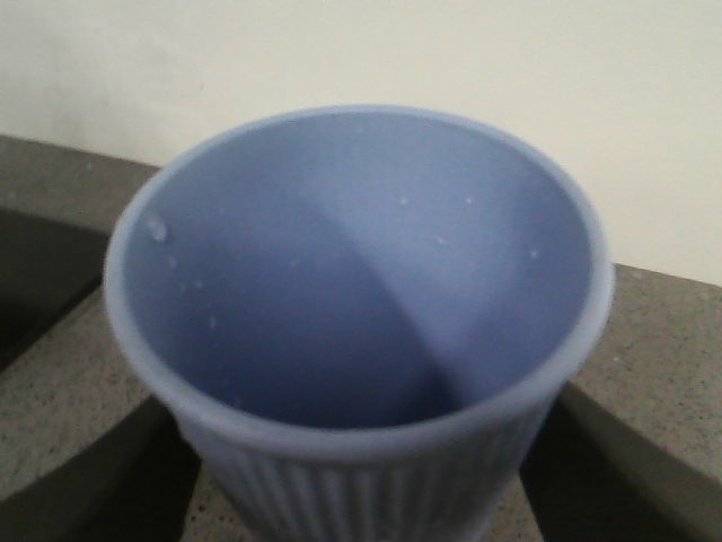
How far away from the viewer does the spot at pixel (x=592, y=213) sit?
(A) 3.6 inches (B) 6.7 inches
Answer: (A) 3.6 inches
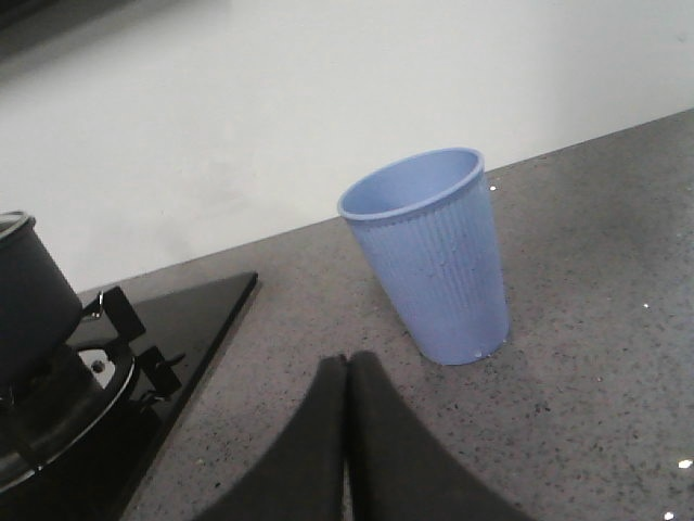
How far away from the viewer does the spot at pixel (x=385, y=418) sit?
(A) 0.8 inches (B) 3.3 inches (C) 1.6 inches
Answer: (B) 3.3 inches
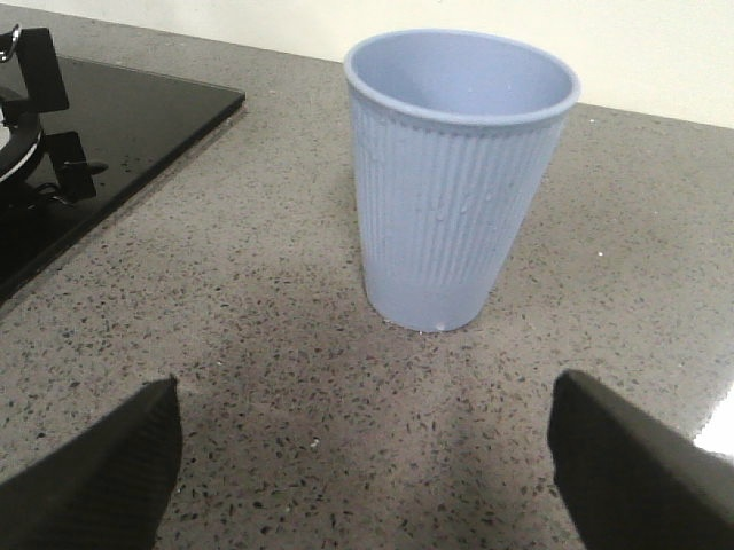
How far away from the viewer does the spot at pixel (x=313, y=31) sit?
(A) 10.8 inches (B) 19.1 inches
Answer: (B) 19.1 inches
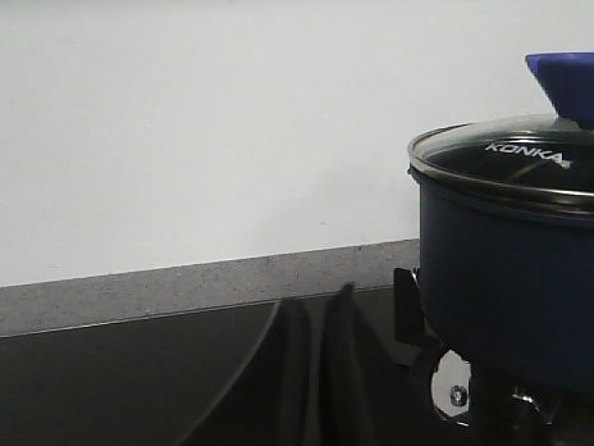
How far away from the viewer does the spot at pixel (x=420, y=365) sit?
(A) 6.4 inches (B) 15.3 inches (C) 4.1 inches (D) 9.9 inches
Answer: (B) 15.3 inches
